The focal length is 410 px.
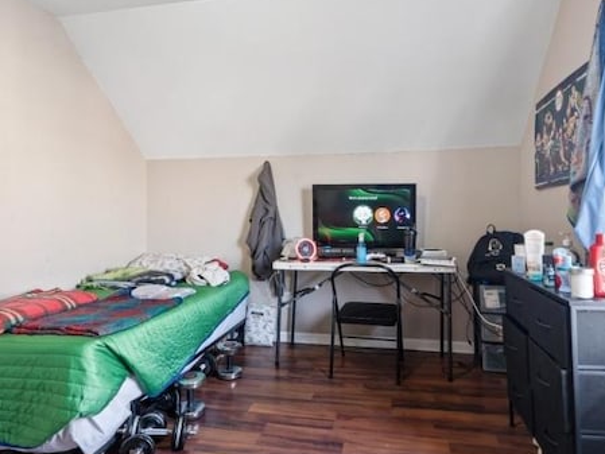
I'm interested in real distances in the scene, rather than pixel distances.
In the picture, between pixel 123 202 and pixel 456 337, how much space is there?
308 cm

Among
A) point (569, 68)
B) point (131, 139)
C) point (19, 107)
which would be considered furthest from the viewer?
point (131, 139)

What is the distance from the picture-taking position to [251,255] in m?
3.68

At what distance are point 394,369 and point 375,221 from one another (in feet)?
3.75

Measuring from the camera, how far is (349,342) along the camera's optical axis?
355cm

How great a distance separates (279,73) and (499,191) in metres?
2.00

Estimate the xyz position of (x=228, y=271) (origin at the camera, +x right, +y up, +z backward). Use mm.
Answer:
(-608, -362, -3413)

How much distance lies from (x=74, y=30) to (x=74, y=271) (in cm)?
179

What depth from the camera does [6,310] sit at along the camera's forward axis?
2105 mm

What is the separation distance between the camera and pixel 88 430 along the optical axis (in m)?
1.79

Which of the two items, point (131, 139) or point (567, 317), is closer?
point (567, 317)

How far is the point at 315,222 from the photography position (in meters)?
3.49

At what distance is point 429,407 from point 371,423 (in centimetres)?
41

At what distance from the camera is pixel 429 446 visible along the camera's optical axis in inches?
79.2

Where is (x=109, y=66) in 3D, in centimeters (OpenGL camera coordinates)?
(-152, 127, -324)

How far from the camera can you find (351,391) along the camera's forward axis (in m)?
2.65

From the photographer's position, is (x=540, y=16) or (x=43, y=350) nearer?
(x=43, y=350)

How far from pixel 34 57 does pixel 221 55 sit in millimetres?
1237

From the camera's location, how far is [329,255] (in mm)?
3406

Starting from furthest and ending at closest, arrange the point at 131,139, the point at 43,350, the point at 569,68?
the point at 131,139 → the point at 569,68 → the point at 43,350

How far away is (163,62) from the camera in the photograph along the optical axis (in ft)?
10.4

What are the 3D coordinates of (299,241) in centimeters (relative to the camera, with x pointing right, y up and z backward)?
(-2, -12, -333)
